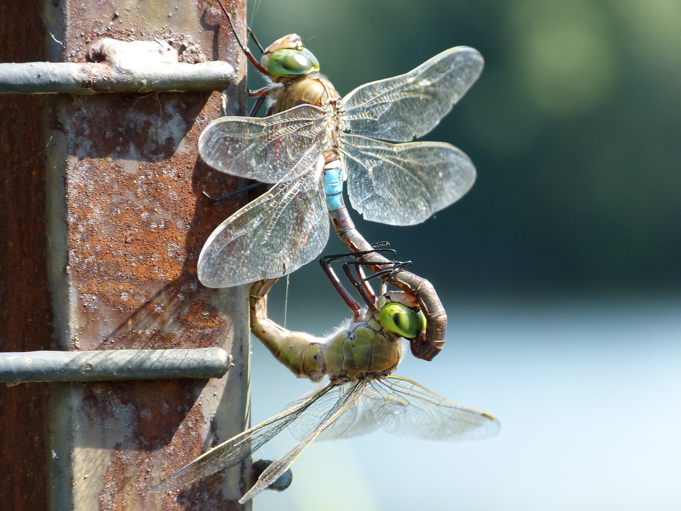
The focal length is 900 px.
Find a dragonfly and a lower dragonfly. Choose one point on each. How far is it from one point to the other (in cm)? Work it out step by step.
Dragonfly: at (330, 159), depth ≈ 20.8 cm
Lower dragonfly: at (348, 383), depth ≈ 21.6 cm
Difference across the image ≈ 5.3 cm
Depth difference = 21.6 - 20.8 = 0.8 cm
Straight-line distance = √(difference across the image² + depth difference²) = √(5.3² + 0.8²) = 5.4 cm
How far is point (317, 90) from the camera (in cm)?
20.6
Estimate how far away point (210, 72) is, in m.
0.168
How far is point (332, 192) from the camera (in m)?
0.205
